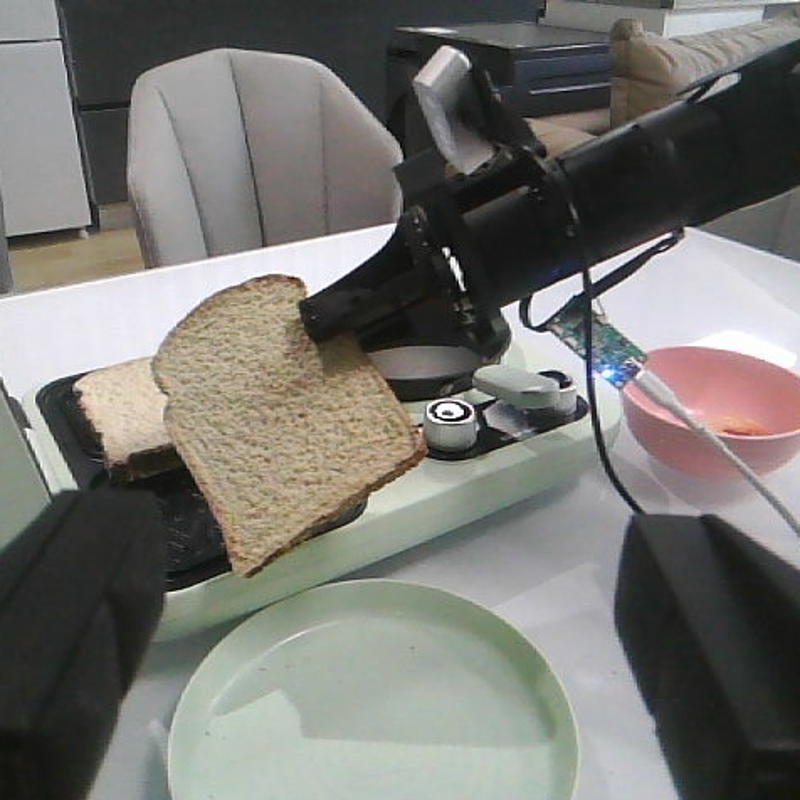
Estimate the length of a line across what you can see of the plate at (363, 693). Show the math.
True size ≈ 17.8 cm
Edge pixels: (184, 693), (563, 693)
Apparent size = 563 - 184 = 379 px
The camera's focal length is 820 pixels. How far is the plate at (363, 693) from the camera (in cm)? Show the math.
Distance = focal length × true size / apparent size = 820 × 17.8 / 379 = 38.5 cm
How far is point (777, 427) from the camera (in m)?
0.584
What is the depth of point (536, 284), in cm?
38.4
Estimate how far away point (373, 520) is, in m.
0.449
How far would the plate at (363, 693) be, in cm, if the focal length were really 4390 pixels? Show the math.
Distance = focal length × true size / apparent size = 4390 × 17.8 / 379 = 206.2 cm
